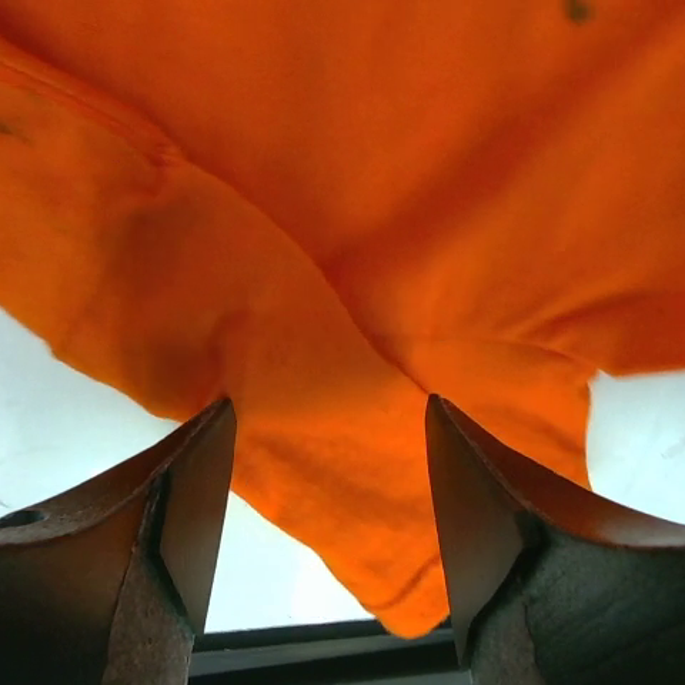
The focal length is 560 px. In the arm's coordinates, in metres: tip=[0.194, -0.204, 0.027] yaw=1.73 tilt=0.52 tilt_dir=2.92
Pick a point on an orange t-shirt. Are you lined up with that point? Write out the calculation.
Orange t-shirt: pixel (323, 213)
Going straight down, the gripper lands at: (318, 393)
Gap right in the picture: about 0.003 m
Gap up in the picture: about 0.051 m
Picture right, in the arm's axes = (cos(yaw), sin(yaw)) = (cos(1.73), sin(1.73)) = (-0.159, 0.987)
Picture up, in the arm's axes = (-sin(yaw), cos(yaw)) = (-0.987, -0.159)
Move = gap right * picture right + gap up * picture up = 0.003 * (-0.159, 0.987) + 0.051 * (-0.987, -0.159) = (-0.051, -0.005) m
Goal = tip + move = (0.194, -0.204) + (-0.051, -0.005) = (0.143, -0.209) m
Length of the move = sqrt((-0.051)^2 + (-0.005)^2) = 0.051 m
Lined up (within 0.02 m)? 0.051 >= 0.02, so no
